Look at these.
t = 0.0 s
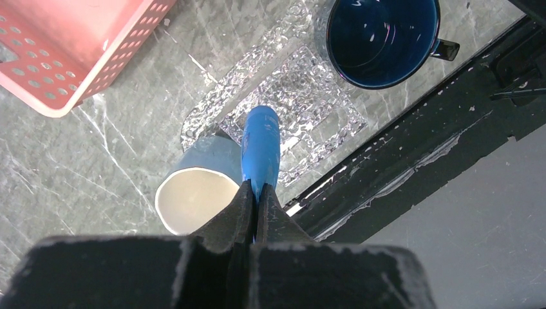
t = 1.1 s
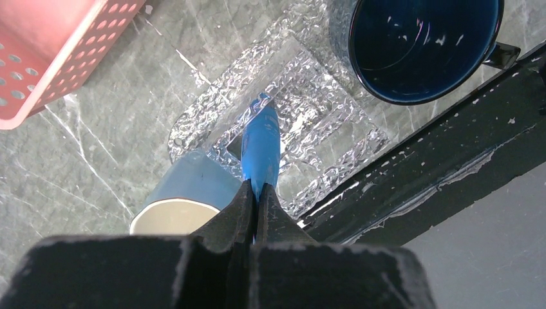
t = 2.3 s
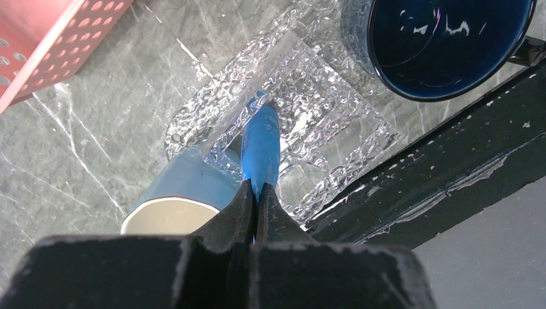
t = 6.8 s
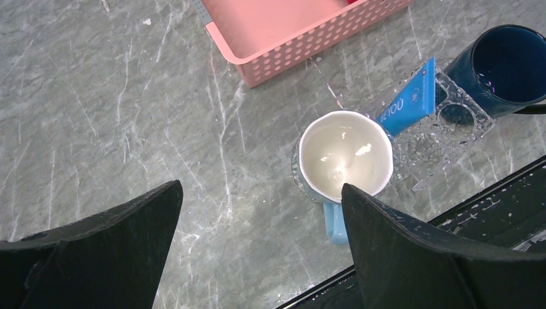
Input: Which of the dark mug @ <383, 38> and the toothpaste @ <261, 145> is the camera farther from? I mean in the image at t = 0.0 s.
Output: The dark mug
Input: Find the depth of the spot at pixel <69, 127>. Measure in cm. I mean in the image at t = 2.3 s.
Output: 27.2 cm
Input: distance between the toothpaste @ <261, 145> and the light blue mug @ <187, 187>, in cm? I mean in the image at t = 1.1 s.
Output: 6.4 cm
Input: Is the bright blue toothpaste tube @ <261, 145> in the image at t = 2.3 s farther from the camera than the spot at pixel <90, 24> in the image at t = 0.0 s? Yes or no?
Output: No
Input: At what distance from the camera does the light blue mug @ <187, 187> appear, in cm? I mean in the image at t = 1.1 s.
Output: 19.7 cm
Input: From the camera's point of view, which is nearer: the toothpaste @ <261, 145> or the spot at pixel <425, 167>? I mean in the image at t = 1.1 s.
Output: The toothpaste @ <261, 145>
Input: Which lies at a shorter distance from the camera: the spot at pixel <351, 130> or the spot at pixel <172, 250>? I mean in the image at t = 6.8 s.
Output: The spot at pixel <351, 130>
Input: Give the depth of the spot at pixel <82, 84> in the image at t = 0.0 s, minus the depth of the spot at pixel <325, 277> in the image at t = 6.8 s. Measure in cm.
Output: -9.9 cm
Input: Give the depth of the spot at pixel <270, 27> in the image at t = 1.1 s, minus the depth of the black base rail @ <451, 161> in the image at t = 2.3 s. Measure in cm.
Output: -4.3 cm
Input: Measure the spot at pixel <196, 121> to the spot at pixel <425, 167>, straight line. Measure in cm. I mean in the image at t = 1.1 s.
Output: 25.1 cm
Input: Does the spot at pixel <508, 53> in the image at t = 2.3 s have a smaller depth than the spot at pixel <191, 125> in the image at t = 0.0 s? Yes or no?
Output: Yes
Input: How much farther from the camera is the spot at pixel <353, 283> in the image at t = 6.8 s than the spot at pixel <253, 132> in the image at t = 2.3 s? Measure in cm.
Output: 13.5 cm
